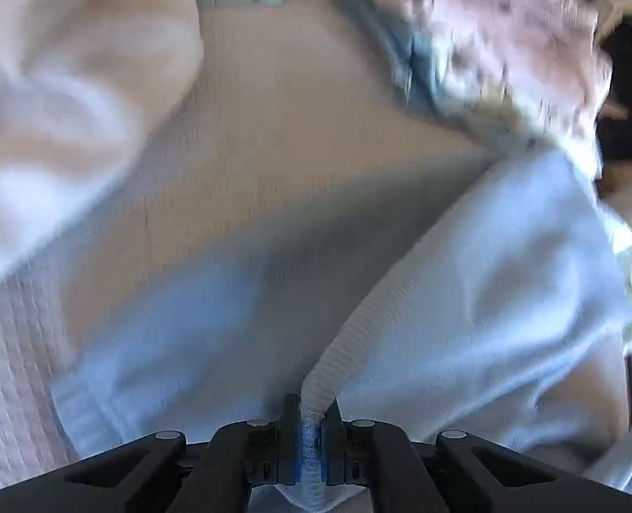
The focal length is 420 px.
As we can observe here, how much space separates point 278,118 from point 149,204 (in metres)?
0.086

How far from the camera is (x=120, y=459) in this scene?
7.4 cm

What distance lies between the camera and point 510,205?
0.205 meters

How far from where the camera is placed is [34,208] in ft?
0.454

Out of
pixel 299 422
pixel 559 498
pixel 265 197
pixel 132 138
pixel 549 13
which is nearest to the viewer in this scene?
pixel 559 498

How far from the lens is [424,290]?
164 mm

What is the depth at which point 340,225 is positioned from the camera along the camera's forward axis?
0.644ft

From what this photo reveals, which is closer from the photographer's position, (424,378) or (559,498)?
(559,498)

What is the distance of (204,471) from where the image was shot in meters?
0.072

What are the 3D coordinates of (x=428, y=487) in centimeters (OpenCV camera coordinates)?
(2.1, 4.2, 6.6)

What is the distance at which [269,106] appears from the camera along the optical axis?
0.736 feet

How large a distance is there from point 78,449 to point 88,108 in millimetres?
139

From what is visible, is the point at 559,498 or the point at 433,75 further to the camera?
the point at 433,75

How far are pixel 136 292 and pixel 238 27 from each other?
0.181 meters

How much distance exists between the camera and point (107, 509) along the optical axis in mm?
55

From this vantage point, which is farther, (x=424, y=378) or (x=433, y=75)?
(x=433, y=75)

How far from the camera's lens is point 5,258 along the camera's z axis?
0.436ft

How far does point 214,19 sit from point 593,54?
31.4cm

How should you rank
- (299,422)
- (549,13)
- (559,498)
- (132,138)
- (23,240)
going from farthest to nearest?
(549,13)
(132,138)
(23,240)
(299,422)
(559,498)

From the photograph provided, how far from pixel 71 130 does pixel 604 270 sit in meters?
0.306

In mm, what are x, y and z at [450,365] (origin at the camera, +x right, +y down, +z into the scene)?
(57, 44, 164)

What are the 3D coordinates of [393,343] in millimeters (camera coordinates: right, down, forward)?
(29, 32, 152)

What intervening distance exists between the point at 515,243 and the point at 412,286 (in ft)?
0.257
